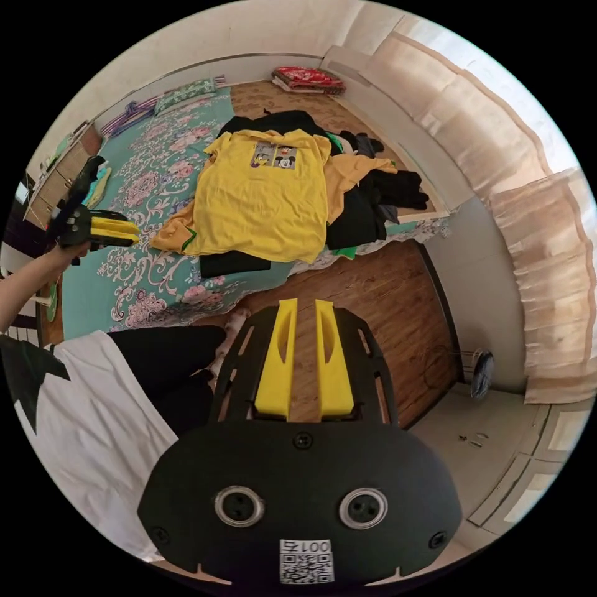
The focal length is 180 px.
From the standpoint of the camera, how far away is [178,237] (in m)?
0.466

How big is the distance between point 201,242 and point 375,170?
82.1 cm

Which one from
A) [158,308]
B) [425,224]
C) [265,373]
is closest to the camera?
[265,373]

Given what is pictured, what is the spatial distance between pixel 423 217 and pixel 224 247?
3.062 ft

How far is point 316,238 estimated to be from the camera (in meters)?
0.584

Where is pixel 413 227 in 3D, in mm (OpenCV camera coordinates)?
(595, -411, 753)

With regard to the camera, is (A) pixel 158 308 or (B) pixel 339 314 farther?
(A) pixel 158 308

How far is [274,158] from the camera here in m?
0.555

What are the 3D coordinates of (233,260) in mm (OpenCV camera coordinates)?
(-209, -142, 518)

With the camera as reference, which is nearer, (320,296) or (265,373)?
(265,373)

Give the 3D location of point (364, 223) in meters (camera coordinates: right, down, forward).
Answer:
(0.253, -0.322, 0.618)

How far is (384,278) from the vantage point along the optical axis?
4.536 ft

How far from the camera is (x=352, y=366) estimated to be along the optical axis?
74mm

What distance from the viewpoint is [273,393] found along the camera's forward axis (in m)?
0.064

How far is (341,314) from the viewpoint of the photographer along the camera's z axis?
101mm

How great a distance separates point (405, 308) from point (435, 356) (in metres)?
0.623

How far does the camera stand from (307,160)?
21.95 inches

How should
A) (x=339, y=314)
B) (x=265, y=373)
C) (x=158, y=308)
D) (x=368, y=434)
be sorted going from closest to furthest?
(x=368, y=434)
(x=265, y=373)
(x=339, y=314)
(x=158, y=308)

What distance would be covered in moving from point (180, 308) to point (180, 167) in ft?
2.158

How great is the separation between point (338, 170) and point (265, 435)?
2.675 ft

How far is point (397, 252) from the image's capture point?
1459mm

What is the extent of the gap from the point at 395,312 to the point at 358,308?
0.374 metres

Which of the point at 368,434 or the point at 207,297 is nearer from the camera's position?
the point at 368,434
